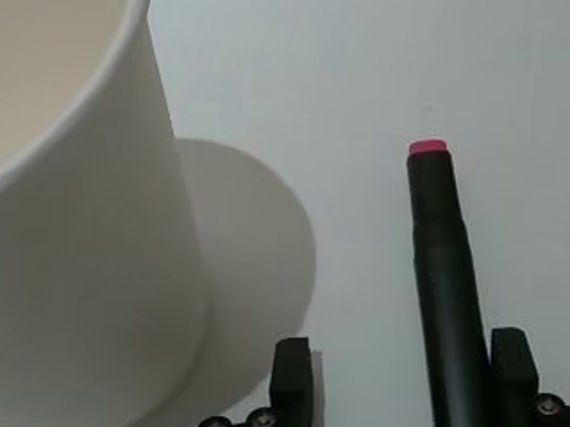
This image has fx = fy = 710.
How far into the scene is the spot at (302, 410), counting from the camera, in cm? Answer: 15.2
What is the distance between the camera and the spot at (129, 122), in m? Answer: 0.107
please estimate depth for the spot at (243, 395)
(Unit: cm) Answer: 19.3
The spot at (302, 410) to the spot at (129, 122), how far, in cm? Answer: 7.5
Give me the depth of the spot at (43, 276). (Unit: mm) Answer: 108
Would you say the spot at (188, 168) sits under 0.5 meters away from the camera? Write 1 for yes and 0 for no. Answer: 1
